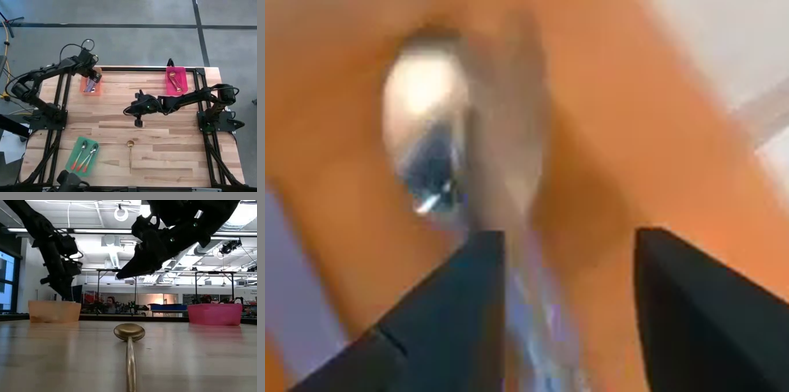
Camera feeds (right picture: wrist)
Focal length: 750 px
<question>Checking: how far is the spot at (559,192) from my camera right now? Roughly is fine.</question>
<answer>approximately 7 inches</answer>
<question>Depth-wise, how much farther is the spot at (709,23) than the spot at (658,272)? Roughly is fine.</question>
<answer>approximately 4 inches</answer>
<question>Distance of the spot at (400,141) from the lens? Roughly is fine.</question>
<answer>approximately 7 inches</answer>
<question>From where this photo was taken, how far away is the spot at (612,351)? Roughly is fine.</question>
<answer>approximately 7 inches</answer>
